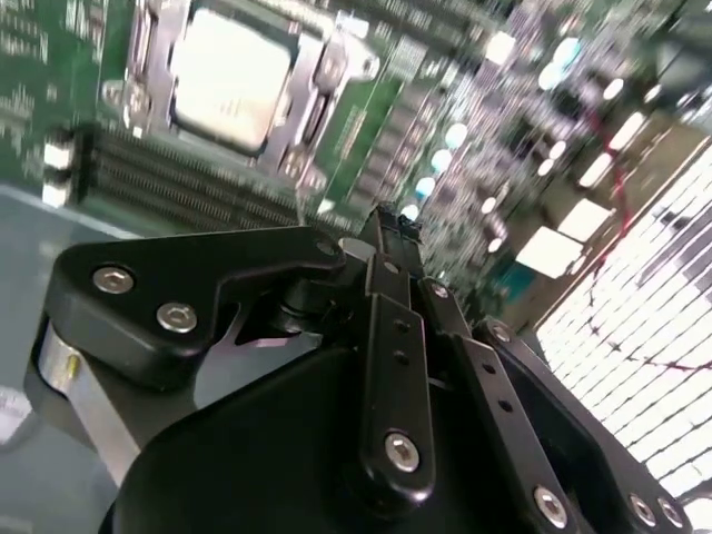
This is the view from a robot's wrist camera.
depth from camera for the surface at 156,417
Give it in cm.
6.6

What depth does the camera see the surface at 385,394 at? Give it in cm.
7.0

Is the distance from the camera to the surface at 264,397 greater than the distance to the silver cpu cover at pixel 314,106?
Nope.

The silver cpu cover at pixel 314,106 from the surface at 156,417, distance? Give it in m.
0.146

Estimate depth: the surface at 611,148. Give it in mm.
175

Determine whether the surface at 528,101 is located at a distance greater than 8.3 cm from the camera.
Yep.

